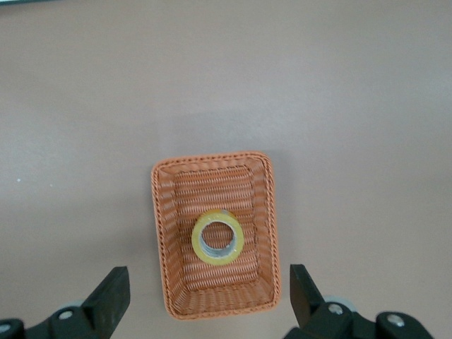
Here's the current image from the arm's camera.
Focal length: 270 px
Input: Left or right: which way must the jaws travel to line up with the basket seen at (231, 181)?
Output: My answer: right.
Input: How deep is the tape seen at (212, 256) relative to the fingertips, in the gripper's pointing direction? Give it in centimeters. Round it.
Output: Roughly 40 cm.
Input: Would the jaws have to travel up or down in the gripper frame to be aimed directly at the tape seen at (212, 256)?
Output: You'd move down.
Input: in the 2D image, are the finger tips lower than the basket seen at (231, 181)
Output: Yes.
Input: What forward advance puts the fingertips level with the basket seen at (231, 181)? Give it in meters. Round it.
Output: Estimated 0.44 m.
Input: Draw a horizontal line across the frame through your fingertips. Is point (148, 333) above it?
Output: No.
